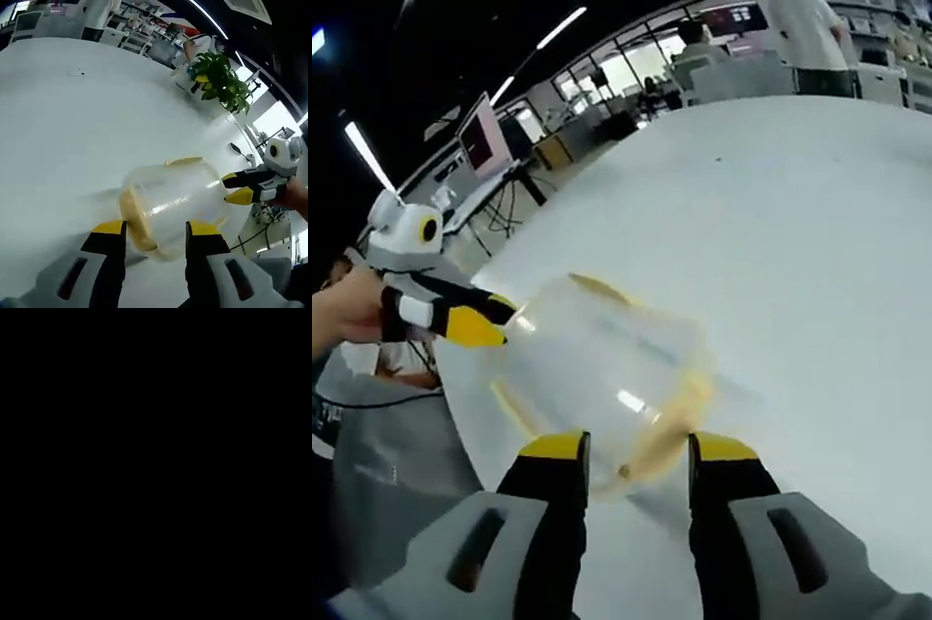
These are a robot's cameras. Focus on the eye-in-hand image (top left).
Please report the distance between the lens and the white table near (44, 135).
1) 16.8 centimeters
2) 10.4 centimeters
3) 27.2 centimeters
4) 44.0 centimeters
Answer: 1
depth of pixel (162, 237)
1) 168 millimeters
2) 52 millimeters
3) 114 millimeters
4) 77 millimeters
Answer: 3
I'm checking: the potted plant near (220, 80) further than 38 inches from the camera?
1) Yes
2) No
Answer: 2
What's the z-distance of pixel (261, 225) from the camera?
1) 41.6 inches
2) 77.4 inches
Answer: 2
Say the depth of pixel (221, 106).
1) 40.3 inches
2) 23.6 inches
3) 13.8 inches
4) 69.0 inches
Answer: 2
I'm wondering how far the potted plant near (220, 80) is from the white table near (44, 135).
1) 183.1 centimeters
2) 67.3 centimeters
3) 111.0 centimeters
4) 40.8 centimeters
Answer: 2
